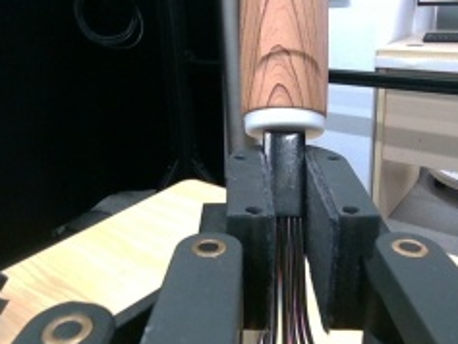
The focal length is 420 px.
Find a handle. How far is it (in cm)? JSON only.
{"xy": [283, 18], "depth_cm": 10.8}
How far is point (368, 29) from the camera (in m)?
1.47
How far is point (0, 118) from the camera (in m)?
1.40
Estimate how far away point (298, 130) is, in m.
0.11
